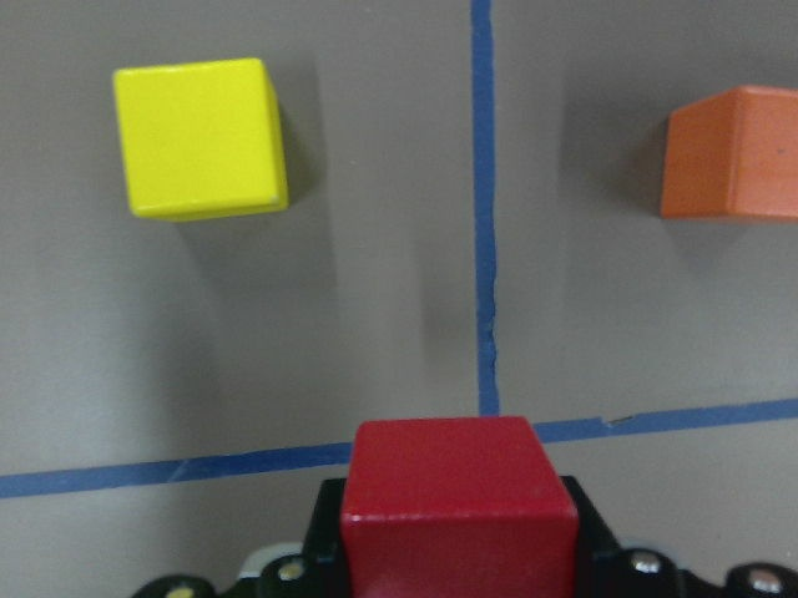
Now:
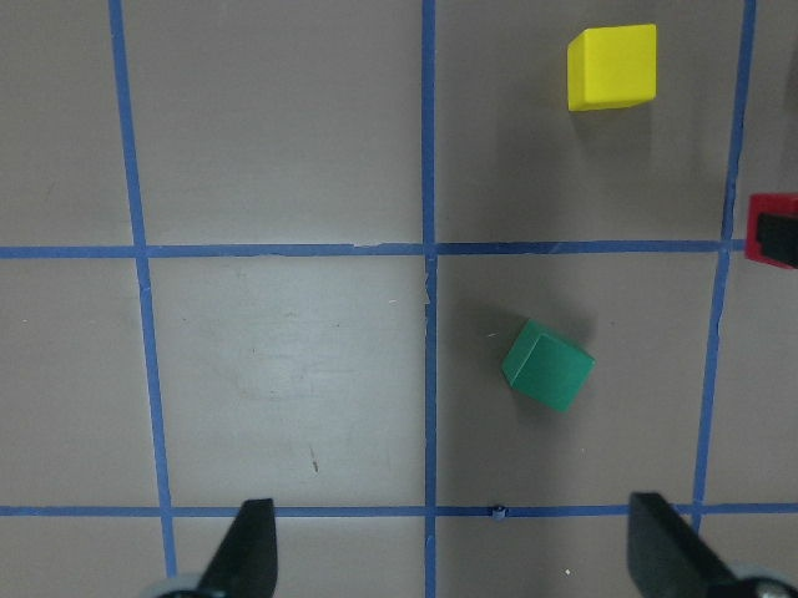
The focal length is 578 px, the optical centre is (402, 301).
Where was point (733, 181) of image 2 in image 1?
[490, 332]
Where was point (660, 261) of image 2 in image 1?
hidden
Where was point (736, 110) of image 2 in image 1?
[479, 210]
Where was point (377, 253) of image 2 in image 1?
out of view
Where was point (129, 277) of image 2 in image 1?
out of view
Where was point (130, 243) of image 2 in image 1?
out of view
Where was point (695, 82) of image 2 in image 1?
[401, 165]
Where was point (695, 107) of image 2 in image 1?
[407, 208]
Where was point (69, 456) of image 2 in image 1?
out of view
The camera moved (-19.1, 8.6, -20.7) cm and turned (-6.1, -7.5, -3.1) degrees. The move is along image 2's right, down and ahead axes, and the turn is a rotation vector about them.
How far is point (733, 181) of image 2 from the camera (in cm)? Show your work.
Match in image 1: (490, 332)
Lens distortion: small
With the camera's turn undone = (490, 332) rotated by (6.1, 7.5, 3.1) degrees = (569, 277)
Parallax in x = 569 − 733 = -164 px
Pixels from centre = 569 − 402 = 167 px
Depth = (focal length × move right − pixels from centre × move ahead) / parallax = (578 × (-19.1) − 167 × (-20.7)) / (-164) = (-11039.8 − (-3456.9)) / (-164) = -7582.9 / (-164) = 46.2 cm
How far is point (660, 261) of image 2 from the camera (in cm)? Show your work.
Match in image 1: hidden, so can't triangulate
Depth by eye ≈ 47.5 cm
